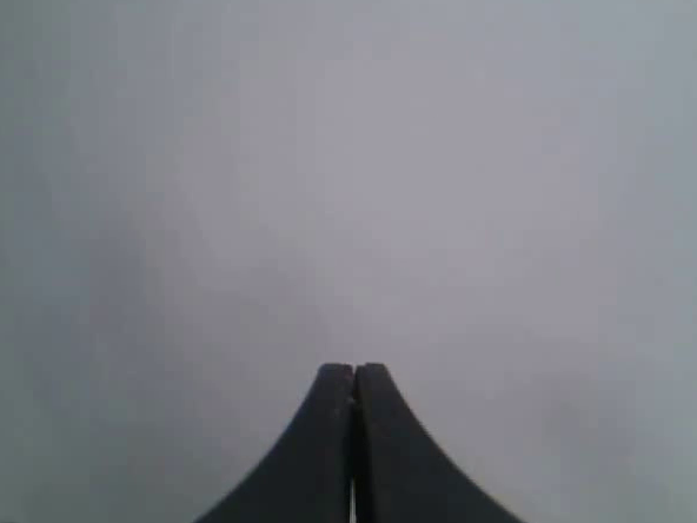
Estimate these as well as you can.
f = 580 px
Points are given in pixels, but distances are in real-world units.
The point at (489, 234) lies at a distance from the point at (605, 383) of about 17.3cm.
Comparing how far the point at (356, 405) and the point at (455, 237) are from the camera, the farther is the point at (455, 237).
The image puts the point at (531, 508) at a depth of 54.9cm.
